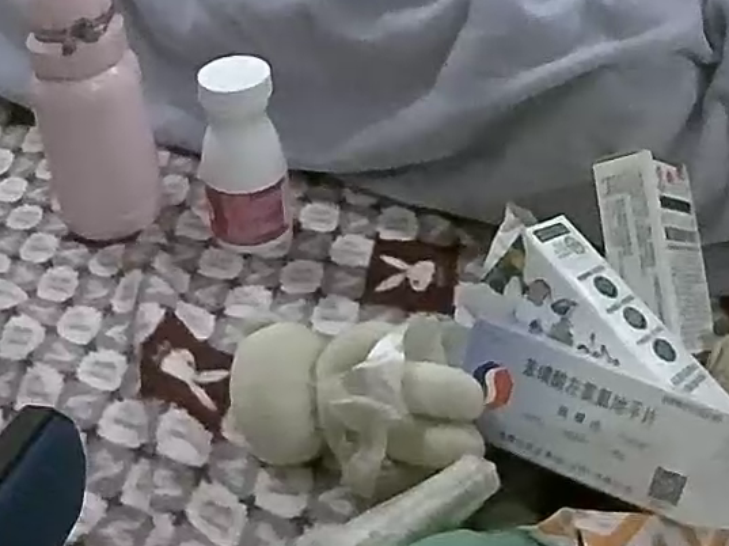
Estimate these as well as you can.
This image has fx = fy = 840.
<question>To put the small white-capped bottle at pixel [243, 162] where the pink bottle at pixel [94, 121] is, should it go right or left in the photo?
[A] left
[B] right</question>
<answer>[A]</answer>
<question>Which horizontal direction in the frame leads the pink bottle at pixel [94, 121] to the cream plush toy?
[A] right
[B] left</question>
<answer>[A]</answer>
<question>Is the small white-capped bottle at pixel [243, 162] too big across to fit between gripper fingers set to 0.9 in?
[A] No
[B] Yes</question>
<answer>[B]</answer>
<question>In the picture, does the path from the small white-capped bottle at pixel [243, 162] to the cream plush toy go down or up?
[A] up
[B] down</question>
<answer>[B]</answer>
